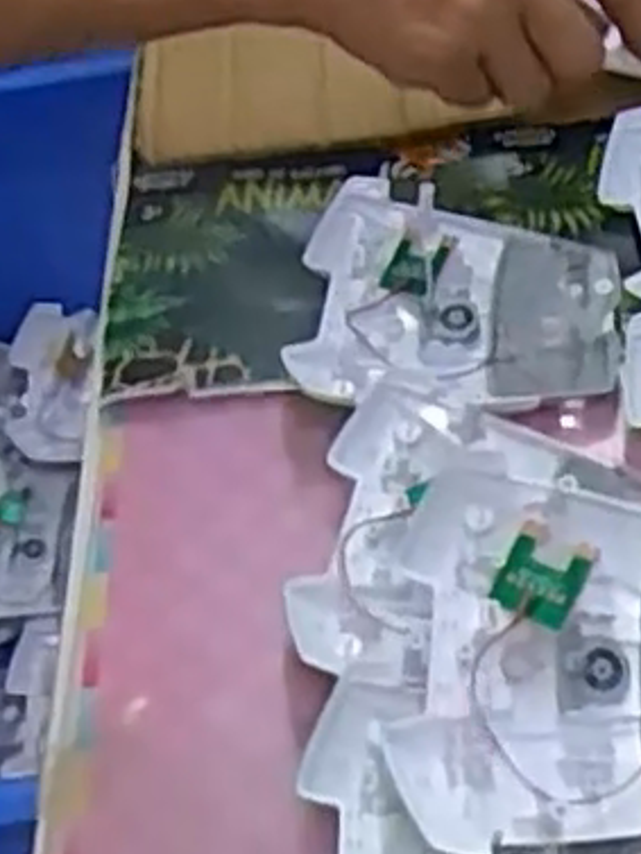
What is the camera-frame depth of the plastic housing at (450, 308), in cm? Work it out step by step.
Opposite edges: (284, 349), (621, 349)
Real span parallel to the image plane ≈ 11.8 cm
Span in pixels = 621 − 284 = 337 px
Focal length ≈ 1450 px
Depth = focal length × real span ÷ span in pixels = 1450 × 11.8 ÷ 337 = 50.8 cm
